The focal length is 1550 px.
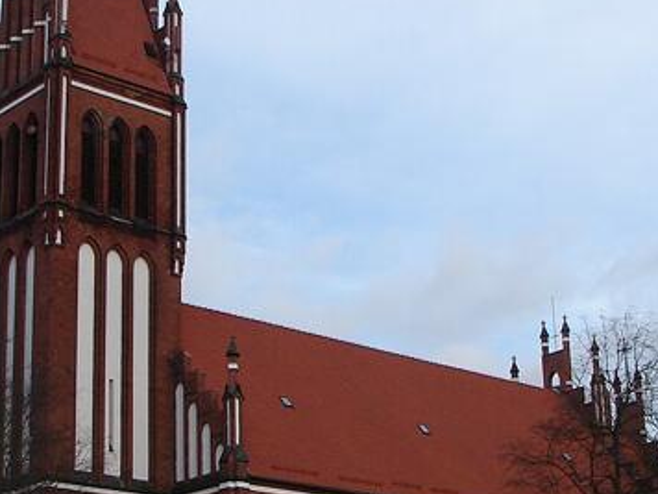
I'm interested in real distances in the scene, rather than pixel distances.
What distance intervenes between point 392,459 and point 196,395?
8.22m

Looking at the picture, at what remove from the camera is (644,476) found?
4339 centimetres

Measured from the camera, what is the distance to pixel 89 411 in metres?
45.0

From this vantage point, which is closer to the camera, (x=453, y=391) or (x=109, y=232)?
(x=109, y=232)

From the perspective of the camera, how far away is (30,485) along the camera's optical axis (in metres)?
42.3

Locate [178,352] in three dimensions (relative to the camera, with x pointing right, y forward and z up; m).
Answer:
(-4.66, 47.79, -3.26)

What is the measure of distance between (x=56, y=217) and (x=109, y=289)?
2802 millimetres

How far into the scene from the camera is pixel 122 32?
167 ft

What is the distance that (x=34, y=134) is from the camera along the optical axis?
48.1 m

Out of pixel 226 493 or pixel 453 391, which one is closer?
pixel 226 493

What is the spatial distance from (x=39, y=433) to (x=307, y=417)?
10.5 metres

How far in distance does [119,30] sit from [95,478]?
601 inches

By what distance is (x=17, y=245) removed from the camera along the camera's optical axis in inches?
1858

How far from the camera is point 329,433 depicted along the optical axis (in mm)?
49996

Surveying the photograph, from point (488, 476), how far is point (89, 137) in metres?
18.5

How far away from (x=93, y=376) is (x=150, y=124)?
29.3 ft

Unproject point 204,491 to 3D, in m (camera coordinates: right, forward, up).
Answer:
(-3.65, 45.20, -7.13)

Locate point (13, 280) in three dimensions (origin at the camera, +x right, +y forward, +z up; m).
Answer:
(-9.62, 47.01, -1.02)

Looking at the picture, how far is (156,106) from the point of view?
164 feet

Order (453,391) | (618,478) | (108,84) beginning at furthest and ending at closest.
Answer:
1. (453,391)
2. (108,84)
3. (618,478)

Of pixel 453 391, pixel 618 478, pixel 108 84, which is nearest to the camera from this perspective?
pixel 618 478

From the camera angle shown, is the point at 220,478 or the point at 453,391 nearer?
the point at 220,478

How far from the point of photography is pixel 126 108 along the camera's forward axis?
49.3 m
